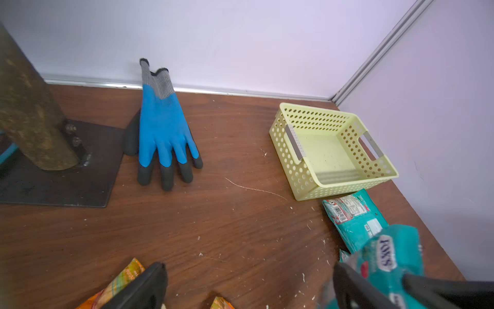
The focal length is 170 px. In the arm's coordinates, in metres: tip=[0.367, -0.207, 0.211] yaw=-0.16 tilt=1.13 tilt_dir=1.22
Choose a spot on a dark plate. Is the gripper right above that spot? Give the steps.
Dark plate: pixel (53, 181)
Where the gripper would land: (196, 289)
Offset right in the image ≈ -0.216 m
Offset up in the image ≈ 0.115 m
Image right, in the arm's axes = (cos(yaw), sin(yaw)) = (cos(-0.16), sin(-0.16)) = (0.987, -0.159)
Image up, in the arm's axes = (-sin(yaw), cos(yaw)) = (0.159, 0.987)
Move = offset right × image right + offset up × image up = -0.216 × (0.987, -0.159) + 0.115 × (0.159, 0.987) = (-0.195, 0.148) m
Goal = tip + move = (0.367, -0.207) + (-0.195, 0.148) = (0.172, -0.059) m
Length of the move = √((-0.195)² + 0.148²) = 0.245 m
Lined up (within 0.02 m)? 0.245 ≥ 0.02, so no
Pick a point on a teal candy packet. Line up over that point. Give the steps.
Teal candy packet: pixel (387, 256)
Where the gripper would land: (196, 289)
Offset right in the image ≈ 0.149 m
Offset up in the image ≈ 0.017 m
Image right, in the arm's axes = (cos(yaw), sin(yaw)) = (cos(-0.16), sin(-0.16)) = (0.987, -0.159)
Image up, in the arm's axes = (-sin(yaw), cos(yaw)) = (0.159, 0.987)
Move = offset right × image right + offset up × image up = 0.149 × (0.987, -0.159) + 0.017 × (0.159, 0.987) = (0.150, -0.007) m
Goal = tip + move = (0.367, -0.207) + (0.150, -0.007) = (0.517, -0.214) m
Length of the move = √(0.150² + (-0.007)²) = 0.150 m
Lined up before the move (within 0.02 m)? 0.150 ≥ 0.02, so no
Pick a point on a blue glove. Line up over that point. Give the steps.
Blue glove: pixel (163, 125)
Where the gripper would land: (196, 289)
Offset right in the image ≈ -0.105 m
Offset up in the image ≈ 0.238 m
Image right, in the arm's axes = (cos(yaw), sin(yaw)) = (cos(-0.16), sin(-0.16)) = (0.987, -0.159)
Image up, in the arm's axes = (-sin(yaw), cos(yaw)) = (0.159, 0.987)
Move = offset right × image right + offset up × image up = -0.105 × (0.987, -0.159) + 0.238 × (0.159, 0.987) = (-0.066, 0.252) m
Goal = tip + move = (0.367, -0.207) + (-0.066, 0.252) = (0.301, 0.045) m
Length of the move = √((-0.066)² + 0.252²) = 0.260 m
Lined up before the move (within 0.02 m)? 0.260 ≥ 0.02, so no
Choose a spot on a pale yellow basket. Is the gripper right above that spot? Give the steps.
Pale yellow basket: pixel (299, 171)
Where the gripper would land: (196, 289)
Offset right in the image ≈ 0.170 m
Offset up in the image ≈ 0.190 m
Image right, in the arm's axes = (cos(yaw), sin(yaw)) = (cos(-0.16), sin(-0.16)) = (0.987, -0.159)
Image up, in the arm's axes = (-sin(yaw), cos(yaw)) = (0.159, 0.987)
Move = offset right × image right + offset up × image up = 0.170 × (0.987, -0.159) + 0.190 × (0.159, 0.987) = (0.198, 0.161) m
Goal = tip + move = (0.367, -0.207) + (0.198, 0.161) = (0.565, -0.046) m
Length of the move = √(0.198² + 0.161²) = 0.255 m
Lined up (within 0.02 m)? 0.255 ≥ 0.02, so no
